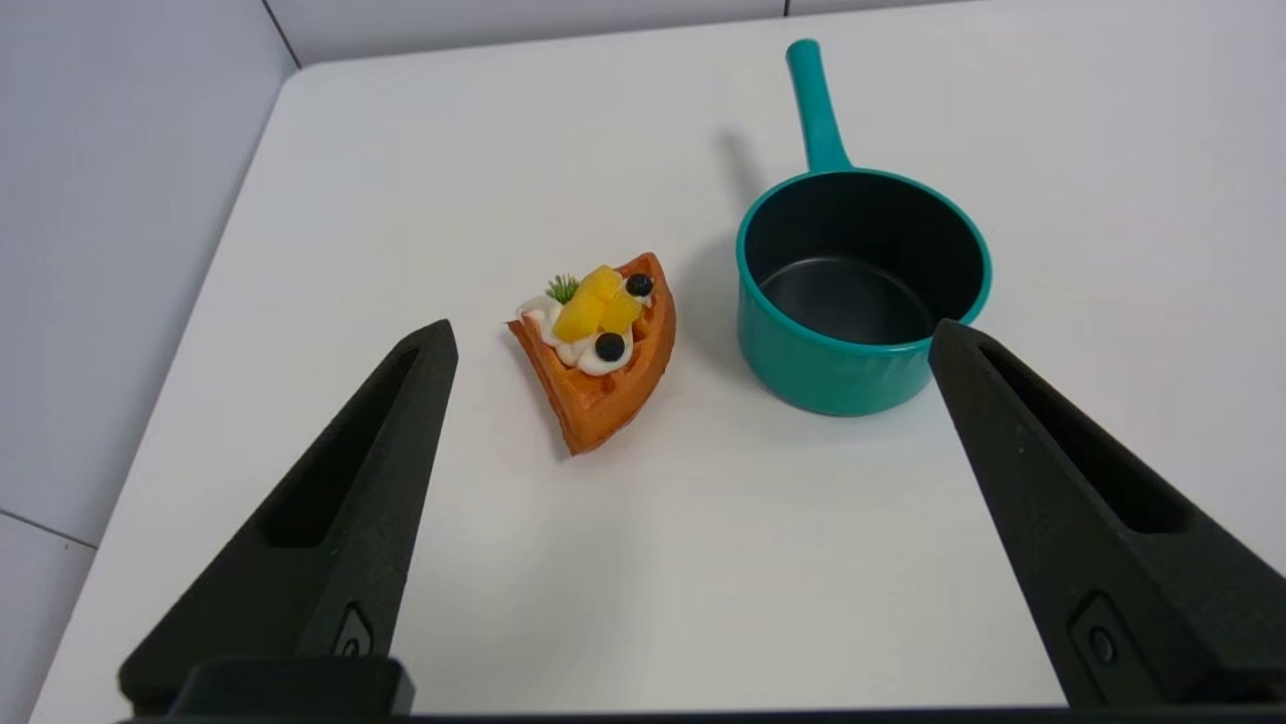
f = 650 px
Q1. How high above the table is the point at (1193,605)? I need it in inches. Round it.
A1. It's 8 in up.

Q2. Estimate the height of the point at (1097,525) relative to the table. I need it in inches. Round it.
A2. Its height is 8 in.

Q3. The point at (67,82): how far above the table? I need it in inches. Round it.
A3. Its height is 4 in.

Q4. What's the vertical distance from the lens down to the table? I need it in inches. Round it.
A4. The camera is at 11 in.

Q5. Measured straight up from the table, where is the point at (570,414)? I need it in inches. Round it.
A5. It's 1 in up.

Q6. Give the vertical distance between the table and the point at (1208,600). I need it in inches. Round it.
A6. Its height is 8 in.

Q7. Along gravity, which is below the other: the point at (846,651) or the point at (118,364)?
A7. It's the point at (846,651).

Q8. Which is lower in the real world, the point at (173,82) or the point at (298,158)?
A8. The point at (298,158) is lower.

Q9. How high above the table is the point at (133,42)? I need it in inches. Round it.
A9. It's 4 in up.

